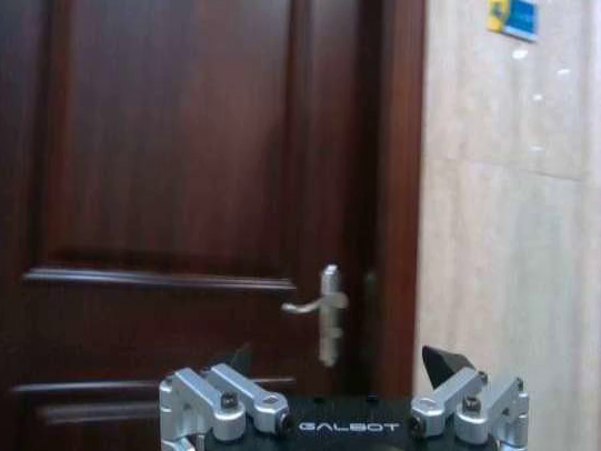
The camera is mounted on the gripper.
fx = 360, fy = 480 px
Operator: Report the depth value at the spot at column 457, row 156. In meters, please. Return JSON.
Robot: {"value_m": 0.677}
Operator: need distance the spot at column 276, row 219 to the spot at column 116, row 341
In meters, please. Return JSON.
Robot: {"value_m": 0.310}
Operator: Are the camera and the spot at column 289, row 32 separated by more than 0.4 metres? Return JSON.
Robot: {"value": true}
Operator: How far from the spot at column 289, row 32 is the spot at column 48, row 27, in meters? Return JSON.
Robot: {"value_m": 0.397}
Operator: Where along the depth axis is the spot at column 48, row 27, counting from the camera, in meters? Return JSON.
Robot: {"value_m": 0.603}
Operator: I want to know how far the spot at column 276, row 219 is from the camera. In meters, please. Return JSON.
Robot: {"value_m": 0.682}
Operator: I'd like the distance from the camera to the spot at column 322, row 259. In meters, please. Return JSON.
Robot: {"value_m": 0.701}
